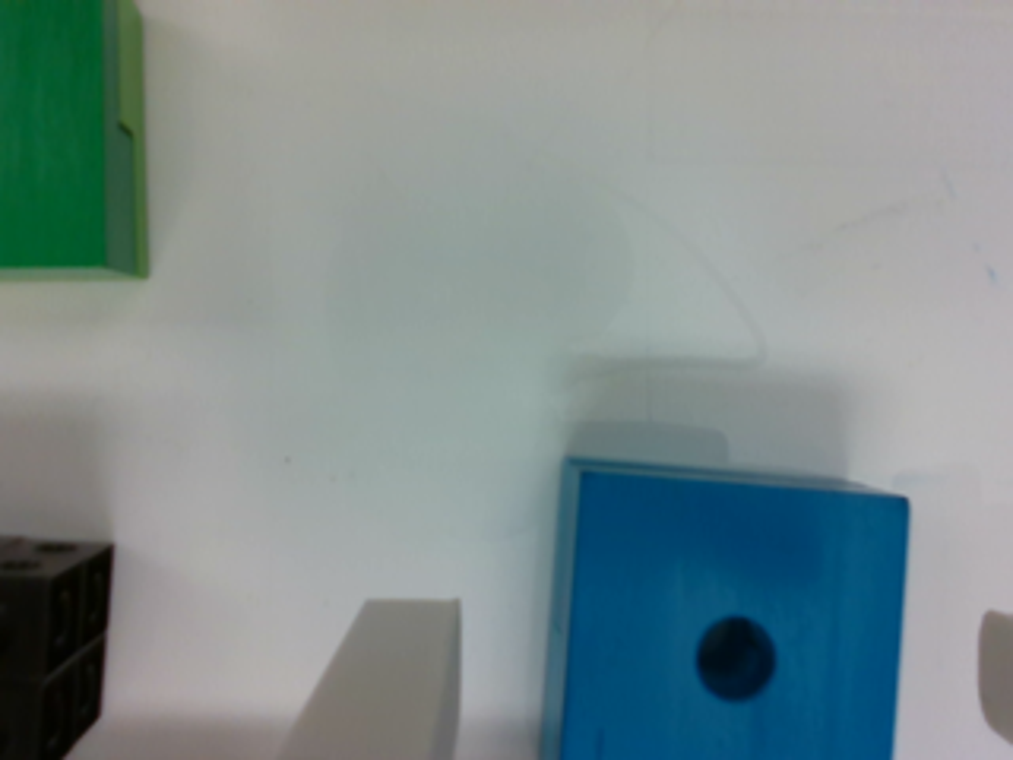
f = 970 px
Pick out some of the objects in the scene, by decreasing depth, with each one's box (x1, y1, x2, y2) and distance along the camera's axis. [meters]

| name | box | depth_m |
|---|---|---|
| blue cube | [541, 459, 909, 760] | 0.198 |
| green block | [0, 0, 149, 279] | 0.188 |

